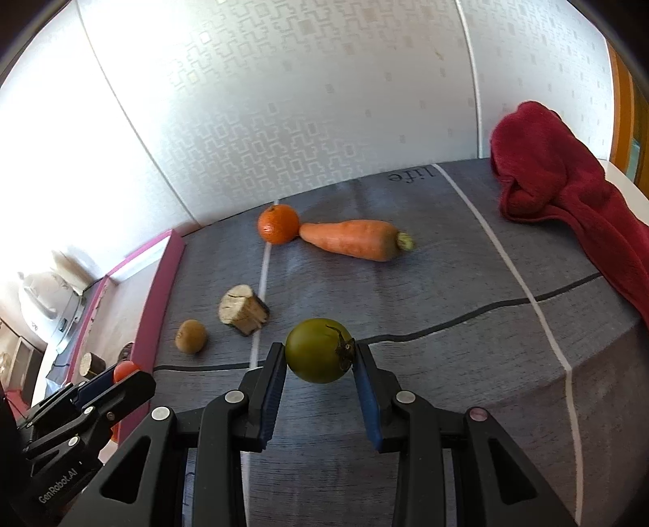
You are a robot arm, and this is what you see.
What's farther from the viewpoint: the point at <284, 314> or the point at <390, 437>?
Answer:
Farther: the point at <284, 314>
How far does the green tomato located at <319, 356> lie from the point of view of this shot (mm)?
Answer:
It's 105 mm away.
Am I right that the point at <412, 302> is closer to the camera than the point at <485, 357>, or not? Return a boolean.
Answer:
False
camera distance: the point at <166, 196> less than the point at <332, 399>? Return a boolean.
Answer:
False
